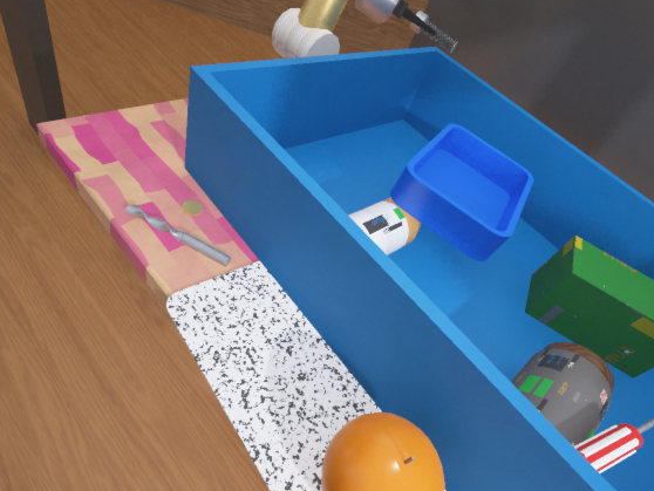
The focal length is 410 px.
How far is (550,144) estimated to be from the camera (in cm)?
54.0

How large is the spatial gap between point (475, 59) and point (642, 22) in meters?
0.26

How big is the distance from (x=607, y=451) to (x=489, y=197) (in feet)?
1.01

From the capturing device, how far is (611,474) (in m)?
0.37

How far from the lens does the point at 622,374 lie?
0.45 meters

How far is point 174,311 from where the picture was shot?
0.35 metres

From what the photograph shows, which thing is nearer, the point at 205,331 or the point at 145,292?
the point at 205,331

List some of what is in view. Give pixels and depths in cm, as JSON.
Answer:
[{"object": "tray", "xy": [468, 185], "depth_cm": 51.4}, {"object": "box", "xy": [610, 308], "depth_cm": 42.0}, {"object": "screwdriver", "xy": [614, 444], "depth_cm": 28.5}]

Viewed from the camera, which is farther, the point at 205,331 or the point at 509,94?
the point at 509,94

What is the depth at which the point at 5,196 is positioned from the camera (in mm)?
1427

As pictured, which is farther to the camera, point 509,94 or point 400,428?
point 509,94

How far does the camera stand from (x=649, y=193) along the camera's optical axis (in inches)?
26.68

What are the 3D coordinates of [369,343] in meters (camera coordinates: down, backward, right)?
(0.078, -0.324, 0.034)

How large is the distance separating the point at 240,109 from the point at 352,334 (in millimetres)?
215

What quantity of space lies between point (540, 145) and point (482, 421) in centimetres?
41.9

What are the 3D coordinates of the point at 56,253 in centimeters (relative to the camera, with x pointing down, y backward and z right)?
(2.7, -134.3, -88.1)

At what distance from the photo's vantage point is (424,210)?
422 millimetres

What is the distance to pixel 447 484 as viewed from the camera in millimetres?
313
